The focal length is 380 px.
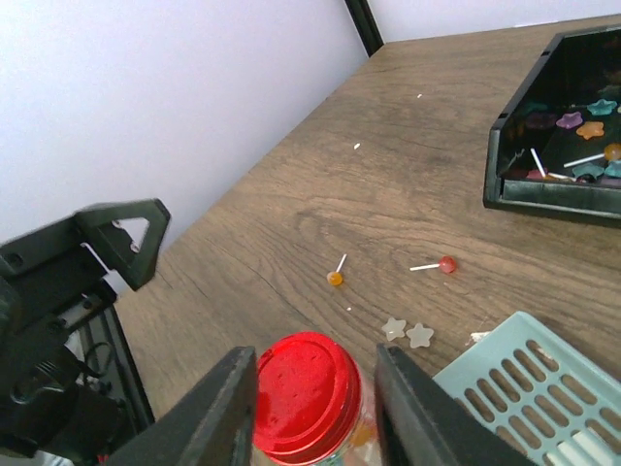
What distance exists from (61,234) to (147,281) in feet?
0.203

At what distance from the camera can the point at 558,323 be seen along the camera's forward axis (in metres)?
0.265

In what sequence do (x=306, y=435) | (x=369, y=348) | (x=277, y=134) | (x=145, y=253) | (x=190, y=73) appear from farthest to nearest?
(x=277, y=134) > (x=190, y=73) > (x=369, y=348) > (x=145, y=253) > (x=306, y=435)

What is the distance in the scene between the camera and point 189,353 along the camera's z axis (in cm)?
43.9

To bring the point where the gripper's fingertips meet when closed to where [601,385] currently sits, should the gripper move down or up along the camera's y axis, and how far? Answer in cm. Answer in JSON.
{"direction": "down", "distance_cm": 5.6}

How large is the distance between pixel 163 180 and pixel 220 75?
209 millimetres

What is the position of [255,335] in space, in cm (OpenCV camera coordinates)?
(-5.7, 11.0, 40.5)

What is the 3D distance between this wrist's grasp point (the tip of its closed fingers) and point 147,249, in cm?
18.2

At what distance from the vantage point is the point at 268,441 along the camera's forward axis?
179 millimetres

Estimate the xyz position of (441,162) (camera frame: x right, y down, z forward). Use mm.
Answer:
(155, -82, 439)

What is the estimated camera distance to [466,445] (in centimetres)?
5.3

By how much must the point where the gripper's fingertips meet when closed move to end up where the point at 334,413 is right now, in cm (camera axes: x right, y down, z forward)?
(1.0, 4.8, 7.6)

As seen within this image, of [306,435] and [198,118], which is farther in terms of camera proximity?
[198,118]

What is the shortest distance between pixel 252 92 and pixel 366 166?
0.318 m

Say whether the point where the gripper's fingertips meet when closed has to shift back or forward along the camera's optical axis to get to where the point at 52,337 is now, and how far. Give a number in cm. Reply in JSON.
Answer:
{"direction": "forward", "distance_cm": 12.4}

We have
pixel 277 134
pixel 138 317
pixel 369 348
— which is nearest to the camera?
pixel 369 348

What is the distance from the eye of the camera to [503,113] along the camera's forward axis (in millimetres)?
321

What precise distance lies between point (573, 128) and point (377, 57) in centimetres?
45.6

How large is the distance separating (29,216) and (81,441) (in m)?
0.358

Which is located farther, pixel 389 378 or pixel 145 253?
pixel 145 253

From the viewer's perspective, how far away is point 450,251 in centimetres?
35.2

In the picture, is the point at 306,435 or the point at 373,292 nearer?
the point at 306,435

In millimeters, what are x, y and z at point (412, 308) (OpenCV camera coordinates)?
(92, 66, 333)

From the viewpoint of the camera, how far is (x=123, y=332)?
542mm

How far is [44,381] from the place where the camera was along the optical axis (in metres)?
0.321

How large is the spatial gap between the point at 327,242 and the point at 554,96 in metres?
0.273

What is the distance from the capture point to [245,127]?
0.717m
